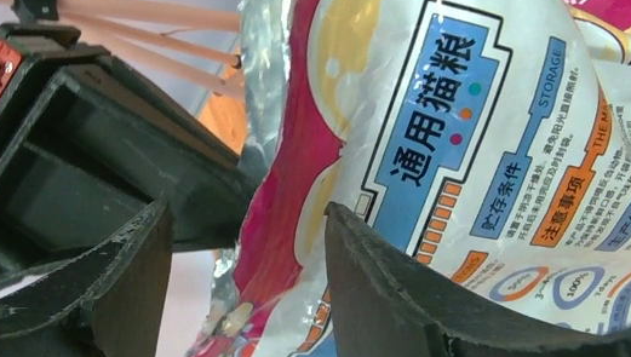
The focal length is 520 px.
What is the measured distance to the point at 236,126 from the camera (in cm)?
70.1

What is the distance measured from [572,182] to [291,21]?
10.8 cm

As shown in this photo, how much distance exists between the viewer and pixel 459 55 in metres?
0.149

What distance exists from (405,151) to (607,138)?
2.69 inches

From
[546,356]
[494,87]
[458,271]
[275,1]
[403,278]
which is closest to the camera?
[546,356]

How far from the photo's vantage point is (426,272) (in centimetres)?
10.0

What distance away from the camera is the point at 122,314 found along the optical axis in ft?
0.280

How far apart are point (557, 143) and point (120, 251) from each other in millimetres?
133

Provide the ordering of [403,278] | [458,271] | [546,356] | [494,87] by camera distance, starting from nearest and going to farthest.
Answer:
[546,356] → [403,278] → [494,87] → [458,271]

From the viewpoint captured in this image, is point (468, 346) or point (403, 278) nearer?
point (468, 346)

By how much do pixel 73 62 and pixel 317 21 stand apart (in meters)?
0.068

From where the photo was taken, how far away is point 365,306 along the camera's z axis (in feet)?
0.317

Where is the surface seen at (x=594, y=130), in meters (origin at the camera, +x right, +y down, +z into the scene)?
(0.085, -0.015, 0.172)

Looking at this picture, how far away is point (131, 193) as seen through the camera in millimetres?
145

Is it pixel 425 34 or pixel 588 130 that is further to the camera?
pixel 588 130

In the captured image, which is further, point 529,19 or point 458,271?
point 458,271

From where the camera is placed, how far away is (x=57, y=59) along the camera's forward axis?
4.98 inches

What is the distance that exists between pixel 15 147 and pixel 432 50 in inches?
4.55

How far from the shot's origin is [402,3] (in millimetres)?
143

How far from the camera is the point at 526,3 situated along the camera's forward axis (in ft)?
0.493

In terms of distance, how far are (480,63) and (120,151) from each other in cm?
10.4

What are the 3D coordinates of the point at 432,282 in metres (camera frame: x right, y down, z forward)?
(0.020, 0.018, 0.095)

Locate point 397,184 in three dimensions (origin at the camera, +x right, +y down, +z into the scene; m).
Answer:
(0.024, 0.002, 0.160)
